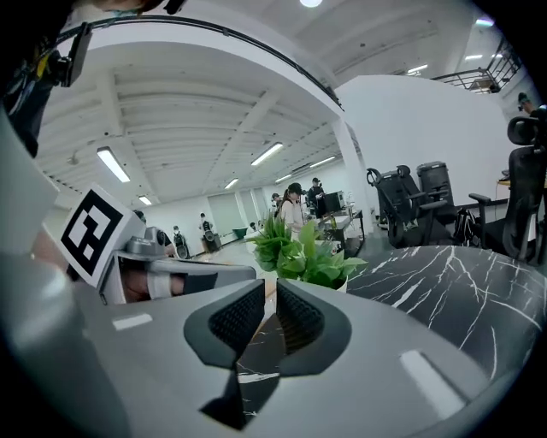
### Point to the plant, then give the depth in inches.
column 300, row 253, 10.7 in

